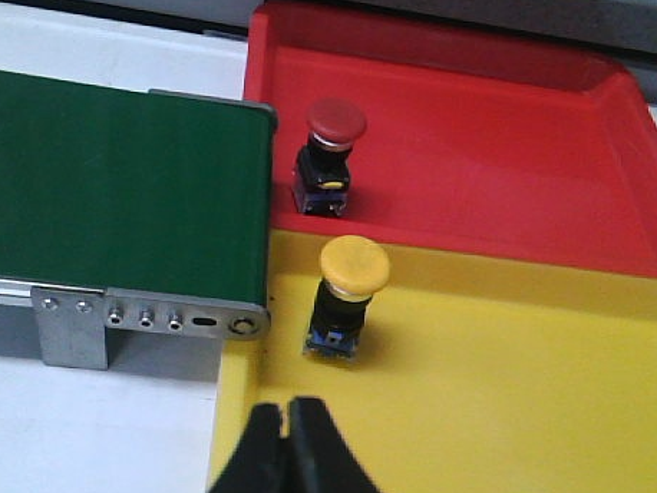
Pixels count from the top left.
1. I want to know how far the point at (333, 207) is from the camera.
47.1cm.
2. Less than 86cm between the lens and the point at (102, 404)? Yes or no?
Yes.
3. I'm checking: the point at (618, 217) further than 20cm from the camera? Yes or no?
Yes.
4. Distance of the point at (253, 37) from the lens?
55.0cm.
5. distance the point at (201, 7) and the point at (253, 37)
6.6cm.
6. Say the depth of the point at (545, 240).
51.2cm.
